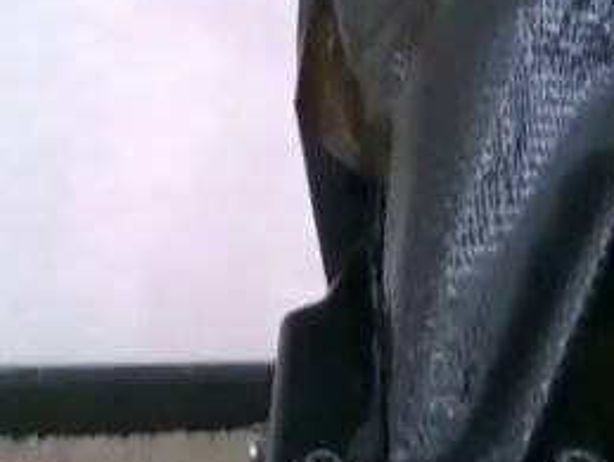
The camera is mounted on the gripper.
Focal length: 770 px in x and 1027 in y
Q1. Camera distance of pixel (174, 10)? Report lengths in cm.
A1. 43.4

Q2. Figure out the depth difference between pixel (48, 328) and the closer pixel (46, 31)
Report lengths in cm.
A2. 10.3

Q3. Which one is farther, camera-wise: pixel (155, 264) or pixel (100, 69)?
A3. pixel (155, 264)

